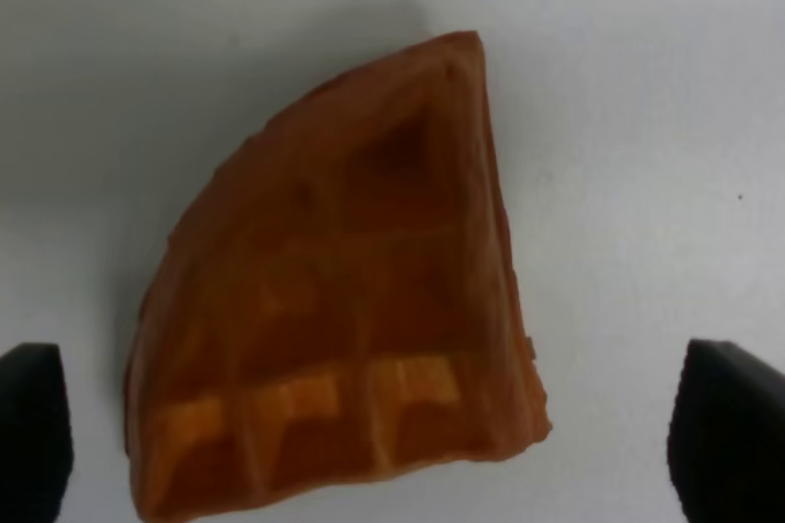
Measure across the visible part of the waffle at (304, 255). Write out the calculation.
True size: about 6.7 cm
Edge pixels: (279, 114), (345, 481)
Size in pixels = sqrt((345 - 279)^2 + (481 - 114)^2) = 373 px
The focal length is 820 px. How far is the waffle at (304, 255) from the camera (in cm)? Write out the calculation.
Depth = focal length * true size / size in pixels = 820 * 6.7 / 373 = 14.7 cm
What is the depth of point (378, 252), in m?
0.139
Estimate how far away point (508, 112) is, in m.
0.165
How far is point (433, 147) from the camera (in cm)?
13.5
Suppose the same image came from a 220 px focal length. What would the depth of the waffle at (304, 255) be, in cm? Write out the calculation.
Depth = focal length * true size / size in pixels = 220 * 6.7 / 373 = 4.0 cm
